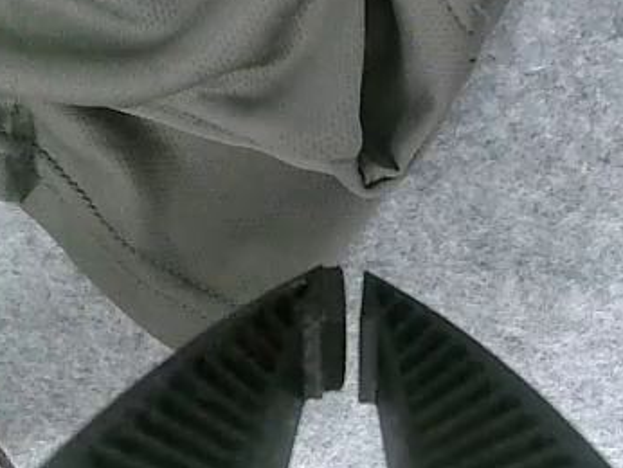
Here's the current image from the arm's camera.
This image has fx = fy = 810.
- Give me the depth of the point at 454,348. Use cm.
- ~11.2 cm
- Give me the depth of the point at 442,33. Use cm.
- ~15.4 cm
- Give me the depth of the point at 380,186. Use cm.
- ~17.7 cm
- Give me the depth of the point at 499,440. Use cm.
- ~9.5 cm
- Give me the depth of the point at 476,296. Use cm.
- ~21.2 cm
- Give me the depth of the point at 436,53. Use cm.
- ~15.7 cm
- 30 cm: is the point at 541,159 farther than that from the camera? (Y/N)
- N
